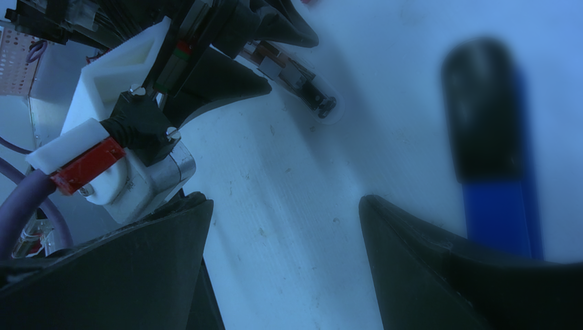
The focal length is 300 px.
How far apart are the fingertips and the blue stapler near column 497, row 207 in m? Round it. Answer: About 0.10 meters.
